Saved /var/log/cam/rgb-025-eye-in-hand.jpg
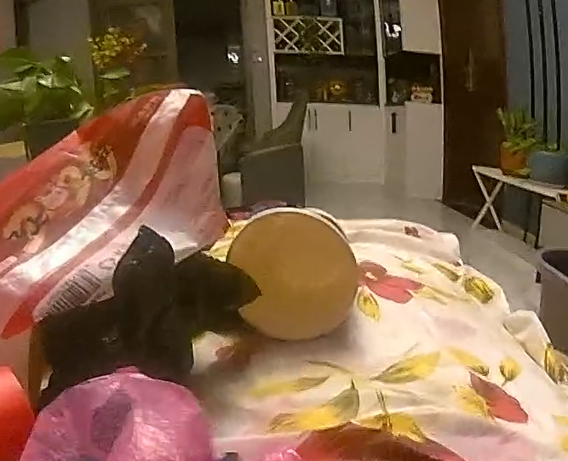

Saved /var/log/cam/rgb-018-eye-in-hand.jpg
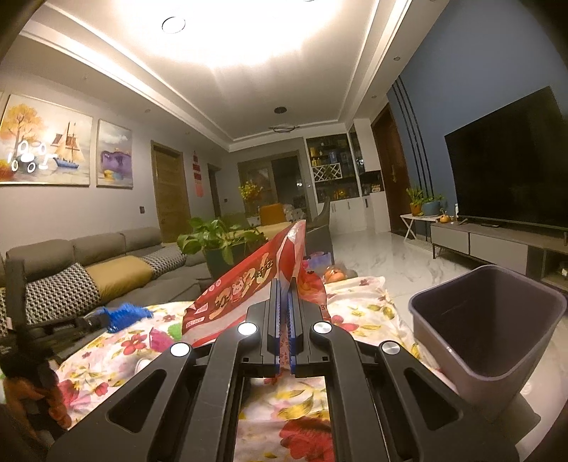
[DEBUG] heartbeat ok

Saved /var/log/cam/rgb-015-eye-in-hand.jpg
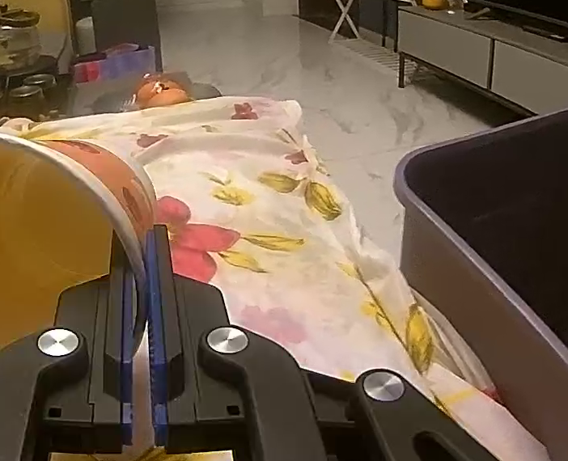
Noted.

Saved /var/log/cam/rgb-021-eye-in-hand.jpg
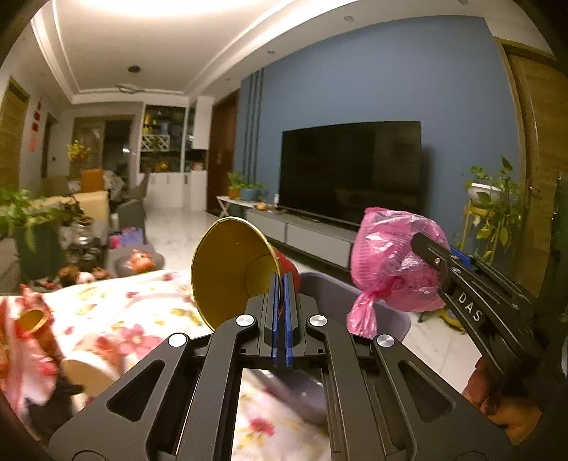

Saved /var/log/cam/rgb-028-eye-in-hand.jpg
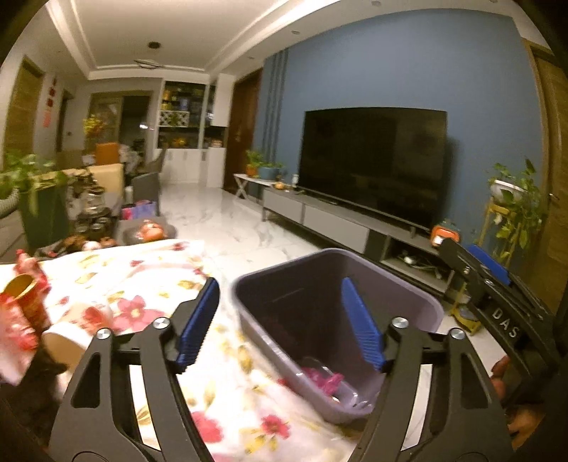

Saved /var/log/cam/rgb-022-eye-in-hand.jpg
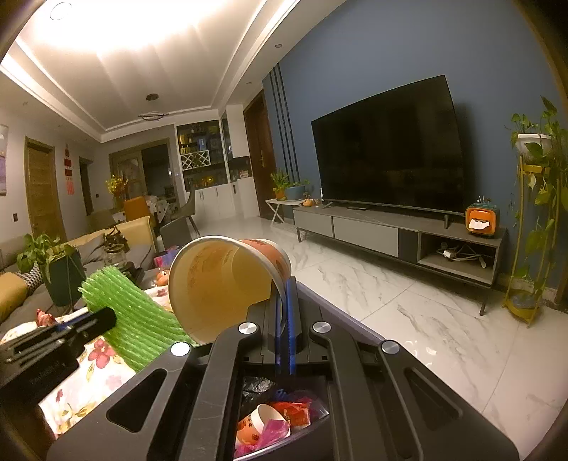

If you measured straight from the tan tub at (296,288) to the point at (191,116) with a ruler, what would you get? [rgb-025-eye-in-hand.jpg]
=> 10.4 centimeters or so.
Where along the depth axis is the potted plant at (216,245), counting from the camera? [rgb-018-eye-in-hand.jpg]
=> The camera is 67.8 centimeters from the potted plant at (216,245).
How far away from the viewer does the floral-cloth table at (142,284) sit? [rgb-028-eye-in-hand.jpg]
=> Estimated at 25.7 centimeters.
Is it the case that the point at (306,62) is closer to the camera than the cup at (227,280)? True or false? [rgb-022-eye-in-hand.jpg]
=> false
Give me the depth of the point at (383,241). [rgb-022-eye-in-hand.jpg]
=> Around 131.5 centimeters.
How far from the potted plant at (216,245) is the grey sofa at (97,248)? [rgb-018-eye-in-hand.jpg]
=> Straight line: 153.8 centimeters.
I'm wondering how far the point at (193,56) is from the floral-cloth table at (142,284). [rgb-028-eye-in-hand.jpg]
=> roughly 439.5 centimeters
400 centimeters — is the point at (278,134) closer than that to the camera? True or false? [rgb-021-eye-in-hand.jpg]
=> true
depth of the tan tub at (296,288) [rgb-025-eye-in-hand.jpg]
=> 27.4 centimeters.
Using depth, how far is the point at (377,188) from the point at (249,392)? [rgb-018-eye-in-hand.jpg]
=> It comes to 468.9 centimeters.
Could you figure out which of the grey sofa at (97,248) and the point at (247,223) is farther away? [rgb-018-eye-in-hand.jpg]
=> My answer is the point at (247,223).
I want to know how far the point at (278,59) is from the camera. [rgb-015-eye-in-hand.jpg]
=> Roughly 278.6 centimeters.
